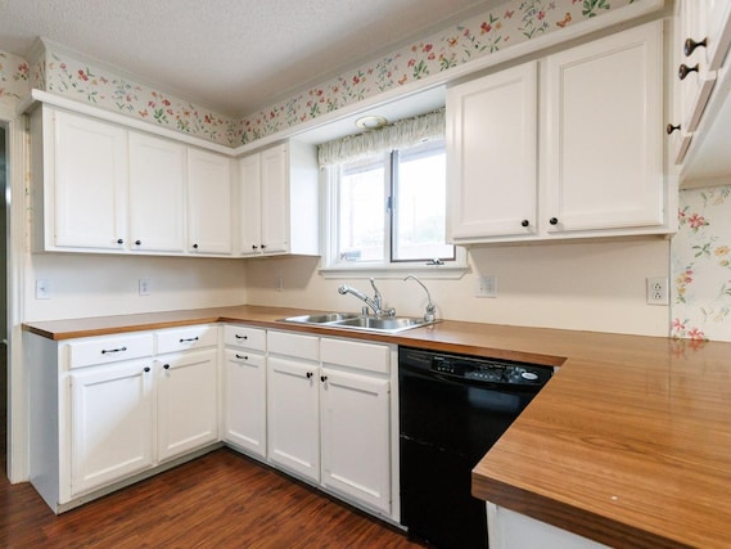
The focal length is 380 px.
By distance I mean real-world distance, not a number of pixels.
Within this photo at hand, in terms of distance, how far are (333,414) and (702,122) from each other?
173 centimetres

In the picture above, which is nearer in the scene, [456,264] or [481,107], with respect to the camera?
[481,107]

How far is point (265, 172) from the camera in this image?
9.02 feet

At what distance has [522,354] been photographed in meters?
1.32

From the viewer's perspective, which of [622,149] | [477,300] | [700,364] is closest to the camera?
[700,364]

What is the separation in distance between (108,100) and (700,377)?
3.15m

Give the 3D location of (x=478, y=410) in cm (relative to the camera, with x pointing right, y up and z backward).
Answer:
(42, -50, -142)

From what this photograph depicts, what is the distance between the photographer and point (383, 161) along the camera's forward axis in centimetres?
256

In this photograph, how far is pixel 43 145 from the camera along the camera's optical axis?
1999mm

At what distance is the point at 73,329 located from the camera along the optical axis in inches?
73.2

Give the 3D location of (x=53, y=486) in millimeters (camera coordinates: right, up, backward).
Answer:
(-1541, -1045, -1848)

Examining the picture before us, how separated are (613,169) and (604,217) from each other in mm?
185

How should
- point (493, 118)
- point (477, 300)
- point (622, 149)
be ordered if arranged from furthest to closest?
point (477, 300), point (493, 118), point (622, 149)

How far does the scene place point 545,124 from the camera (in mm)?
1606

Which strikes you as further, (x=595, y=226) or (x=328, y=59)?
(x=328, y=59)

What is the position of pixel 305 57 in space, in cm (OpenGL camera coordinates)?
(-37, 132, -232)

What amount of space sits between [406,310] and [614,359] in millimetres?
1236

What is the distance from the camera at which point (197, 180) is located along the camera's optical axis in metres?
2.73

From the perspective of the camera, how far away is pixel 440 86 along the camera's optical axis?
6.26 feet

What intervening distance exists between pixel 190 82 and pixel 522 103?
2176mm

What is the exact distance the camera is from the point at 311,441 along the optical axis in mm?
1983

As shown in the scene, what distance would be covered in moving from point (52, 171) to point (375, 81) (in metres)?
1.87

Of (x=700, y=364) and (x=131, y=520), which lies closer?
(x=700, y=364)
